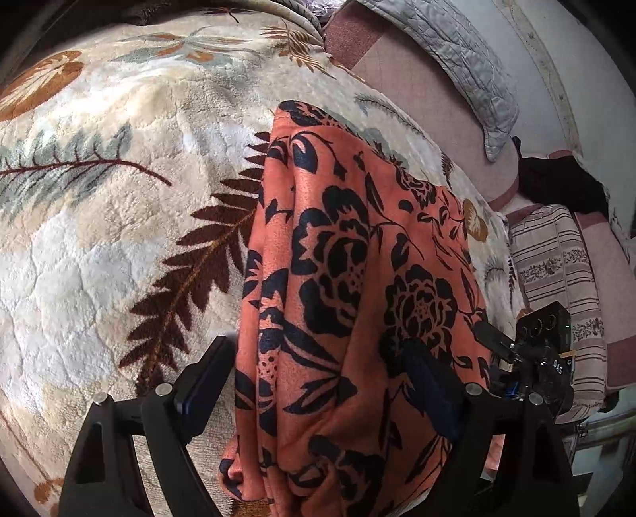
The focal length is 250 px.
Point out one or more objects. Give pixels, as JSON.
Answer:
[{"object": "grey quilted pillow", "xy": [469, 52]}, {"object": "leaf-patterned blanket", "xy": [99, 239]}, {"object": "striped cushion", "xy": [557, 286]}]

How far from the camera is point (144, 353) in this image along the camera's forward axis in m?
0.09

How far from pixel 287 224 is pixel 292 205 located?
11 mm

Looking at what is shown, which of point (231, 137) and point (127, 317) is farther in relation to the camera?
point (231, 137)

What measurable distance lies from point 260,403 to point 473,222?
537 millimetres

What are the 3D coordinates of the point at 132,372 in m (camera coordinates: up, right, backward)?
(-0.045, -0.084, -0.081)

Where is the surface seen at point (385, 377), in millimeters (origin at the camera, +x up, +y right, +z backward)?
(-49, 32, -104)

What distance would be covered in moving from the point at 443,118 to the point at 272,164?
57.5 centimetres

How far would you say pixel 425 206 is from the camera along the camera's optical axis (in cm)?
19.2

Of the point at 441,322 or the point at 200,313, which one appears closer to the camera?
the point at 200,313

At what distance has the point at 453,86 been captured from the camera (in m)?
0.37

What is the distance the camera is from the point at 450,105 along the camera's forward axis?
41.4 centimetres

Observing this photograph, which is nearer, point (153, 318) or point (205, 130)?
point (153, 318)

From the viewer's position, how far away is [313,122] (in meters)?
0.13

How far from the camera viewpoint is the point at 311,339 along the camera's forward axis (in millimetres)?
87

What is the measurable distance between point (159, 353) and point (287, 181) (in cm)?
10.2

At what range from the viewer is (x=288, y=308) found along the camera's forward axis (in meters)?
0.09

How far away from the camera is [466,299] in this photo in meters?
0.17
